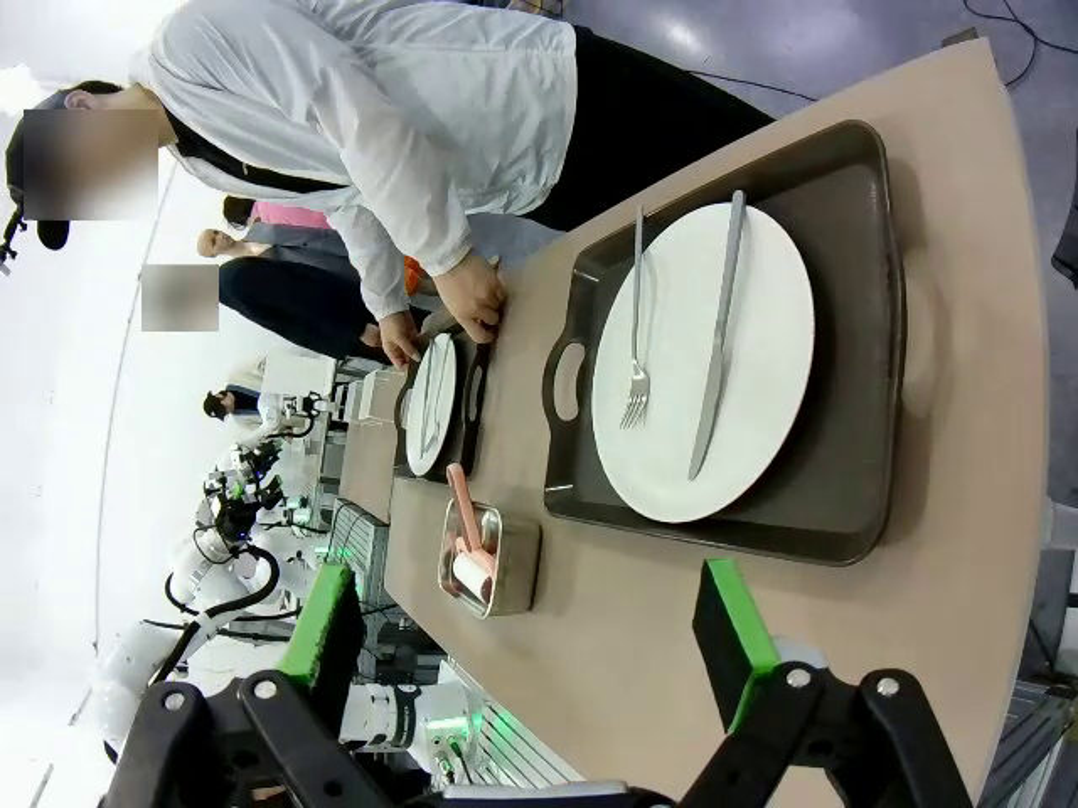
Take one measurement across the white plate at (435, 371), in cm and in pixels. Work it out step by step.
True size: about 25.6 cm
Edge pixels: (419, 475), (442, 334)
Apparent size = sqrt((442 - 419)^2 + (475 - 334)^2) = 143 px
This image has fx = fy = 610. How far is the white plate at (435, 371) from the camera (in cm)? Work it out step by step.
Depth = focal length * true size / apparent size = 610 * 25.6 / 143 = 109.2 cm
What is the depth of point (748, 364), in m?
0.424
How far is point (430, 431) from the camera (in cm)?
110.1
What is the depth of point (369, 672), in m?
2.044
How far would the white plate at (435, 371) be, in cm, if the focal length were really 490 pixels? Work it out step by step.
Depth = focal length * true size / apparent size = 490 * 25.6 / 143 = 87.7 cm
